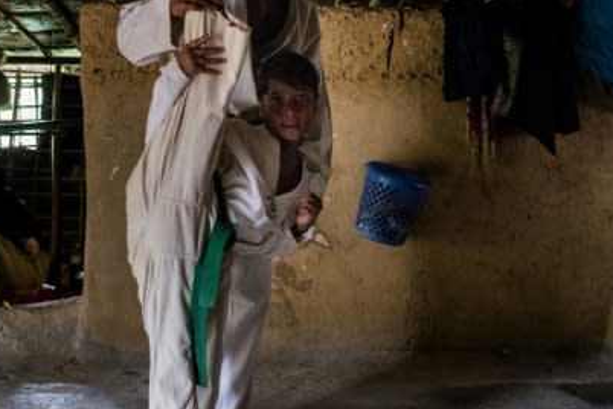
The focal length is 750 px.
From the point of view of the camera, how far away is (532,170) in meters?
4.02

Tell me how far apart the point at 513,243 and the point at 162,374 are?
2.50 meters

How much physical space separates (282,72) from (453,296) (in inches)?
81.9

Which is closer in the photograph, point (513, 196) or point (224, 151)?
point (224, 151)

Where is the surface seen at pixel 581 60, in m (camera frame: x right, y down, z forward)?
(1.40, -0.74, 3.89)

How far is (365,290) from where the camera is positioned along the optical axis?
3935 mm

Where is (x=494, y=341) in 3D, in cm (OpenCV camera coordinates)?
(98, 71, 406)

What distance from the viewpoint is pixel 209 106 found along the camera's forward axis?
2.04 meters

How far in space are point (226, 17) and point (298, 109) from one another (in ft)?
1.41

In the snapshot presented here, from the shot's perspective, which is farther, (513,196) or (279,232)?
(513,196)

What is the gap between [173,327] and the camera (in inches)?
80.2

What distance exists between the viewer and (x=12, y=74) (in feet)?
29.2

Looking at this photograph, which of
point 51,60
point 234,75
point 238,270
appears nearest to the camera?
point 234,75

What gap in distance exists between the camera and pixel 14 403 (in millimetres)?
3127

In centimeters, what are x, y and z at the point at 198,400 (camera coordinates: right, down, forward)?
(-30, 55, 210)

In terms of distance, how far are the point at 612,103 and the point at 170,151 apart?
2.84 metres

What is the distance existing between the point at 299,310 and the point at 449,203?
962mm

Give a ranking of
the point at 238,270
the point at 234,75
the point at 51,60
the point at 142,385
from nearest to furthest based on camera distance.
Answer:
the point at 234,75
the point at 238,270
the point at 142,385
the point at 51,60

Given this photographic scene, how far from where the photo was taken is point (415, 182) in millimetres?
3573

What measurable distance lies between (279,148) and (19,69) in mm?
7287

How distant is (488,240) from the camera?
4013 mm

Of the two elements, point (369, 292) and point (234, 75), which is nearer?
point (234, 75)

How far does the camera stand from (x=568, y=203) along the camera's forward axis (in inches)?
159
